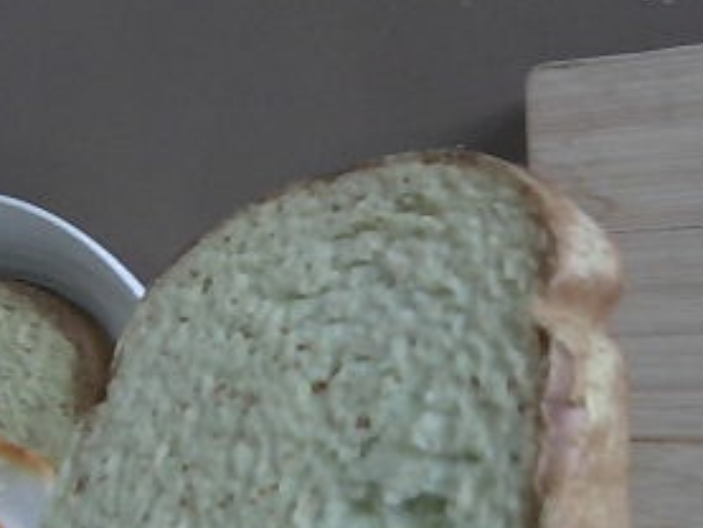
Input: Along the viewing direction, how far away is point (496,143)? Use a full sentence.
Output: In this image, the depth of point (496,143) is roughly 29.1cm.
Input: What depth would a depth sensor at the camera report for point (625,465)? Use a full sentence.
Output: The range from the camera to point (625,465) is 14.8cm.
Input: Straight-line distance, point (138,491) to point (625,465)? Tell me briefly.
Output: Straight-line distance, point (138,491) to point (625,465): 7.3cm.
Input: What's the depth of point (290,237) in this frame? Use a full sentence.
Output: In camera coordinates, point (290,237) has a depth of 17.5cm.
Input: Along the viewing direction, how far away is point (437,288)? Use a full sentence.
Output: The distance between the camera and point (437,288) comes out to 15.9cm.
Input: Checking: how far is point (138,491) from my camera right now? Use a full sentence.
Output: In this image, the depth of point (138,491) is roughly 17.6cm.
Input: Using depth, how far is point (219,361) from point (232,422)? Use a full sentence.
Output: The straight-line distance between point (219,361) and point (232,422) is 1.0cm.
